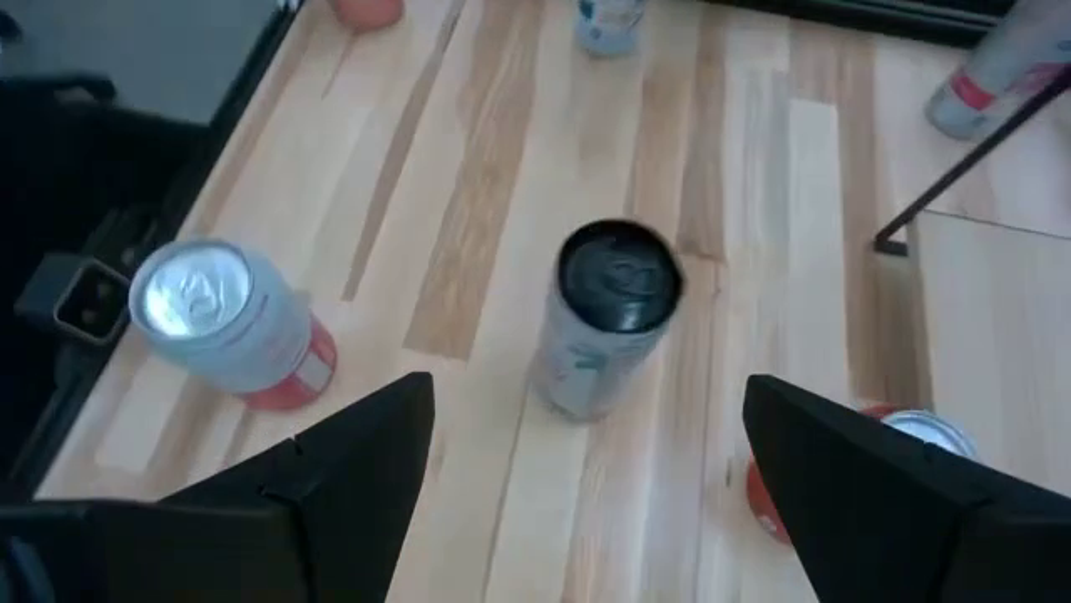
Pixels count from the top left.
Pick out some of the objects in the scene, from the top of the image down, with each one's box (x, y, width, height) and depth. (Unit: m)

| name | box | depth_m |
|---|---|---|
| white and red can | [925, 0, 146, 139] | 0.403 |
| black metal rod | [874, 69, 197, 186] | 0.421 |
| silver can with black top | [530, 219, 154, 201] | 0.225 |
| white and red can | [129, 240, 207, 169] | 0.247 |

